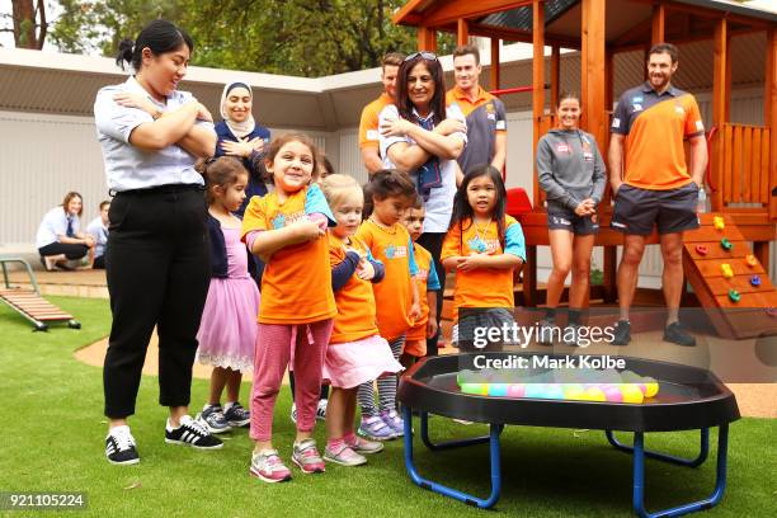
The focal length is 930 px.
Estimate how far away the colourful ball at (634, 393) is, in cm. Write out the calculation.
Opposite edges: (621, 393), (643, 393)
Real span ≈ 7.6 cm
Span in pixels = 643 - 621 = 22 px
Depth = focal length × real span / span in pixels = 930 × 7.6 / 22 = 321.3 cm
